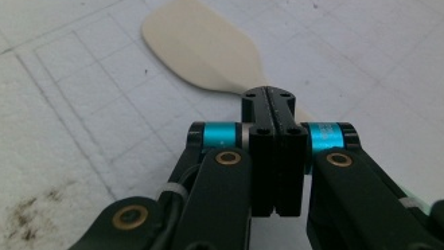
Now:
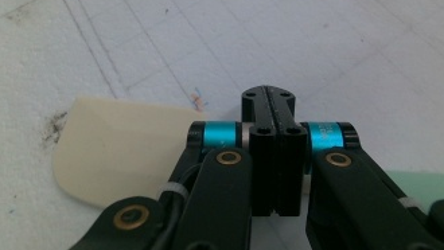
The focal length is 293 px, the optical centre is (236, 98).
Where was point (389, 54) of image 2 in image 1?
[366, 107]
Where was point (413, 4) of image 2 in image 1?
[376, 60]
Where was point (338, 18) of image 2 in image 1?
[316, 74]
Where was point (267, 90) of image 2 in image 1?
on the gripper
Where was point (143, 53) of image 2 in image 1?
[125, 119]
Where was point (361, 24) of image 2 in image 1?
[337, 80]
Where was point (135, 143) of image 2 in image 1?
hidden
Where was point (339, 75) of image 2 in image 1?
hidden
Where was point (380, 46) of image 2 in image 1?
[357, 100]
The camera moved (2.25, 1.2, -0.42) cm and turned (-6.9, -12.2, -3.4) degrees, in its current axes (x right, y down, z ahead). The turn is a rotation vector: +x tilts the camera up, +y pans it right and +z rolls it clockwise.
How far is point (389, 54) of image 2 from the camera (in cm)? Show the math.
Match in image 1: (366, 107)
Lens distortion: small
Corrected for the turn = (366, 107) rotated by (6.9, 12.2, 3.4) degrees = (450, 81)
Parallax in x = 450 - 389 = 61 px
Pixels from centre = 450 - 236 = 214 px
Depth = (focal length × move right - pixels from centre × move ahead) / parallax = (293 × 2.25 - 214 × (-0.42)) / 61 = (659.25 - (-89.88)) / 61 = 749.13 / 61 = 12.3 cm
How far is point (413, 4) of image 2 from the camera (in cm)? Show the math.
Match in image 1: (376, 60)
Lens distortion: small
Corrected for the turn = (376, 60) rotated by (6.9, 12.2, 3.4) degrees = (471, 27)
Parallax in x = 471 - 413 = 58 px
Pixels from centre = 471 - 236 = 235 px
Depth = (focal length × move right - pixels from centre × move ahead) / parallax = (293 × 2.25 - 235 × (-0.42)) / 58 = (659.25 - (-98.7)) / 58 = 757.95 / 58 = 13.1 cm
